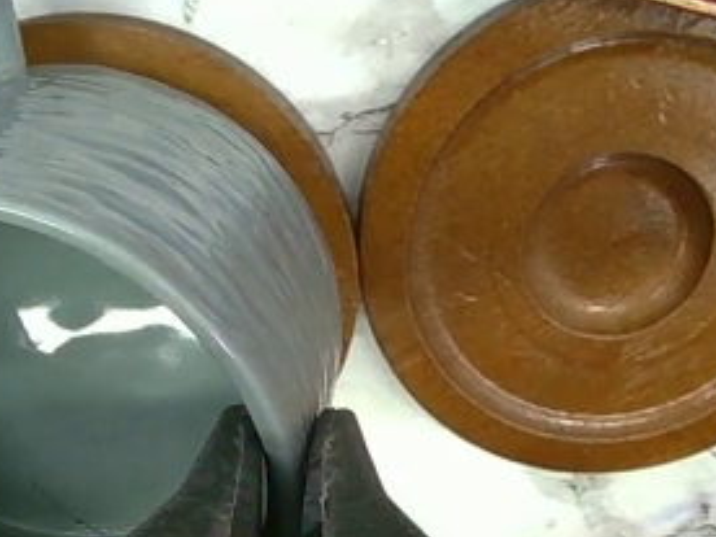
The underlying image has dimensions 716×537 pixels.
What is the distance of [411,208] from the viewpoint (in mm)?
208

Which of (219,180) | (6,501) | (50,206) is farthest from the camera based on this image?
(6,501)

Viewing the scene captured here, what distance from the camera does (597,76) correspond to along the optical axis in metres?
0.201

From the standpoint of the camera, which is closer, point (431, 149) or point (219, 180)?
point (219, 180)

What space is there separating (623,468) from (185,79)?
0.130m

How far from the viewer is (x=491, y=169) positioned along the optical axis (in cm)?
20.8

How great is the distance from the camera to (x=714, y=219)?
214 millimetres

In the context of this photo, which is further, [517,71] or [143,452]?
[517,71]

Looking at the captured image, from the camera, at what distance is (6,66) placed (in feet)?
0.515

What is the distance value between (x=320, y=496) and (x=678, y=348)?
0.137m

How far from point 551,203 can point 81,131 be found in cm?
10.8

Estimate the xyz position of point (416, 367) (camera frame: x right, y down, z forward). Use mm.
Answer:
(13, 22, 223)

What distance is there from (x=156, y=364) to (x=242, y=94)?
0.187 ft

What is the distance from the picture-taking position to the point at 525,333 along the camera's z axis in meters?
0.223

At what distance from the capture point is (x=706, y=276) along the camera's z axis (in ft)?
0.716

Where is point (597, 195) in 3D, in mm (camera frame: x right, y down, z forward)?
(50, -15, 214)

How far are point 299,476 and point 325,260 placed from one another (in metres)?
0.073

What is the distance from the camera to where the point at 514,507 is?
0.248 meters

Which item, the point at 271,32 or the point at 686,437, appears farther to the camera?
the point at 686,437

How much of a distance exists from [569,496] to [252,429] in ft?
0.448

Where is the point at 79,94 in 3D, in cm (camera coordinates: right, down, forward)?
(-4.3, -2.7, 15.7)

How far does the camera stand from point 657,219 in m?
0.216

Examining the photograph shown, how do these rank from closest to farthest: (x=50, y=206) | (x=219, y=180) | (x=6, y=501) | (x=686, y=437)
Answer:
(x=50, y=206)
(x=219, y=180)
(x=6, y=501)
(x=686, y=437)
